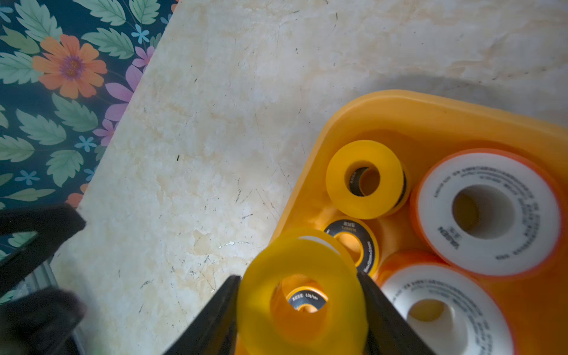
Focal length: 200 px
The storage box at pixel <399, 104> appears at a camera distance of 5.5 in.
Along the camera's viewing axis, the point at <231, 117> is 11.1 in out.
The distance of the point at <281, 117> from the storage box at pixel <399, 104> is about 5.6 in.
In the real scene, the point at <216, 302> and the point at <215, 119> are separated by 10.5 in, point to point.
Measured from the camera, the point at <216, 302> is 2.9 in away.
Seen from the camera, the point at <197, 143> lies at a depth of 11.8 in.
For the point at <281, 117> versus the point at <157, 135>, closer to the camera is the point at <281, 117>.
